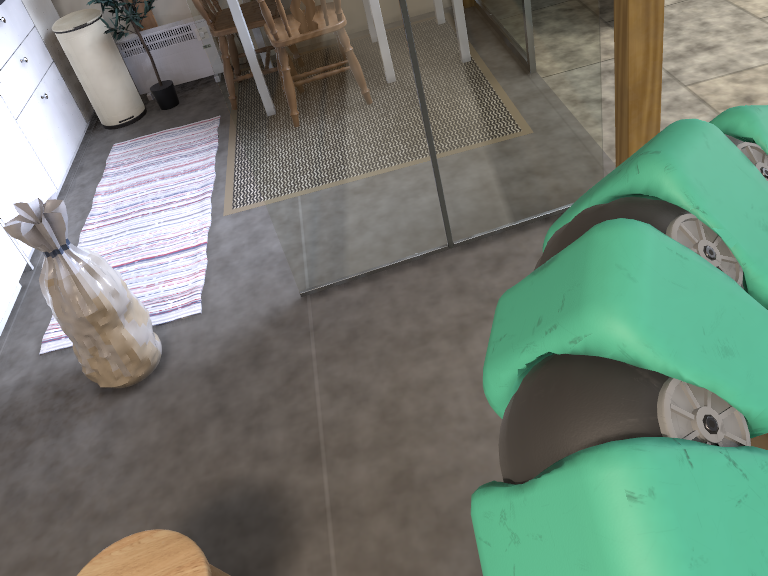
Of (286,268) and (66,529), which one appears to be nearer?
(66,529)

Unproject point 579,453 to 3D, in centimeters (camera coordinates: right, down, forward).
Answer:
(6.1, 5.2, 21.9)

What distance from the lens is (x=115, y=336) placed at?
7.428 feet

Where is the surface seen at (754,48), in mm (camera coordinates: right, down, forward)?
(1703, -1101, 3233)

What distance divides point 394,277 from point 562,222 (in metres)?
2.197

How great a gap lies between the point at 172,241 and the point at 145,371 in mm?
838

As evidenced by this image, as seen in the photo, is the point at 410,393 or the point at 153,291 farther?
the point at 153,291

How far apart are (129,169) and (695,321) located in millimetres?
3803

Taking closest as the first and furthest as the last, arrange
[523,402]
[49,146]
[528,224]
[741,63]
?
[523,402] < [528,224] < [741,63] < [49,146]

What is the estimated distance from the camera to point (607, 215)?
0.281 m

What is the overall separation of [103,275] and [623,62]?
1747 mm

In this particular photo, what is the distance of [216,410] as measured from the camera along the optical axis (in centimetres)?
221.3

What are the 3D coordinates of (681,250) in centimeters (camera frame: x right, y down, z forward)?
(10.8, -1.4, 25.5)

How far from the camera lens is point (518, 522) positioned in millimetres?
240

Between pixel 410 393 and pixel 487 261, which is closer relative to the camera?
pixel 410 393

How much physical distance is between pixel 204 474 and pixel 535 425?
1937 mm

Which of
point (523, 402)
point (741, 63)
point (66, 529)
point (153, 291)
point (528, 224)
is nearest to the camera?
point (523, 402)

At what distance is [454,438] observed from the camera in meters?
1.931

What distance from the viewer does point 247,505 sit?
6.270 ft

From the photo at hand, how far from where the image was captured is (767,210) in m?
0.292

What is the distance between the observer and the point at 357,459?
1.948m

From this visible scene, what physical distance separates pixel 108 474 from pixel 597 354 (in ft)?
7.020

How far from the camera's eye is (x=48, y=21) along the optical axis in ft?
13.225
